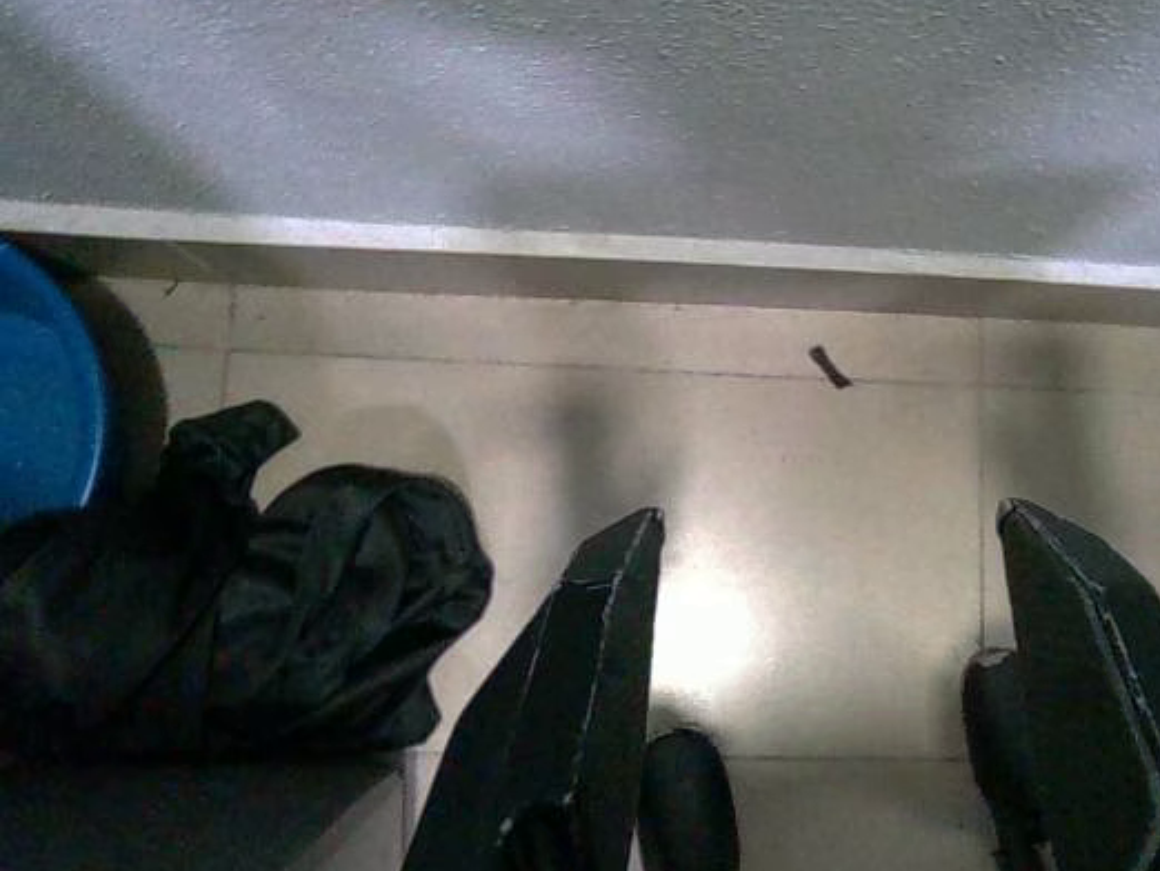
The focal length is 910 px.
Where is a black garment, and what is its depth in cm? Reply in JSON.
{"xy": [185, 625], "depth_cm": 55.1}
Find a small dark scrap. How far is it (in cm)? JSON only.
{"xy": [836, 376], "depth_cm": 70.8}
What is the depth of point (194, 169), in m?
0.505
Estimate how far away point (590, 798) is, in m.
0.075
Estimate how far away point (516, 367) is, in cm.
68.9
